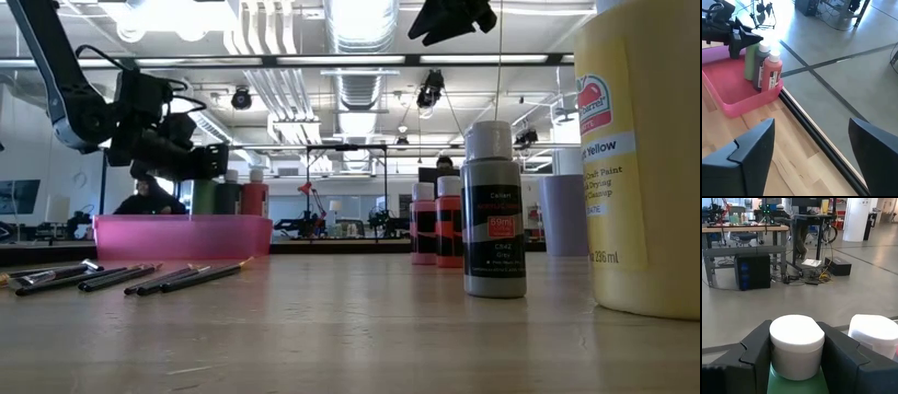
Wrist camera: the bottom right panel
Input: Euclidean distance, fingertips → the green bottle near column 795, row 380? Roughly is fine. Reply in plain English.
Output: Straight-line range from the fingertips to the green bottle near column 795, row 380: 0.03m.
